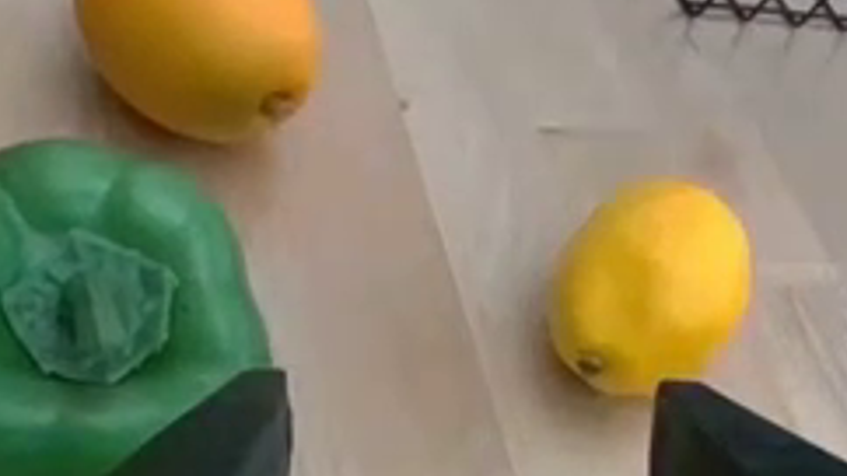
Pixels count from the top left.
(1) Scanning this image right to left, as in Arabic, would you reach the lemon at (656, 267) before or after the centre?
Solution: Before.
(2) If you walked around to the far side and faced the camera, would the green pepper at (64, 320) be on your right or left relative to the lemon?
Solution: Right.
